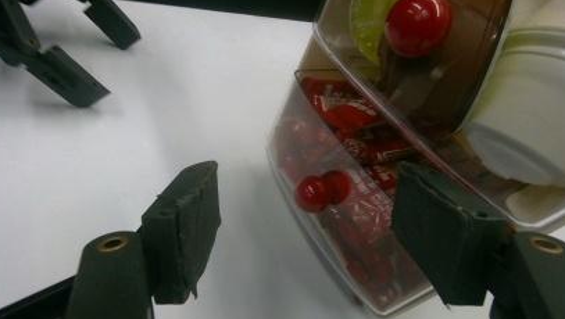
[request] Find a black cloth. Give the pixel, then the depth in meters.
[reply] This image doesn't seem to have a black cloth in it.
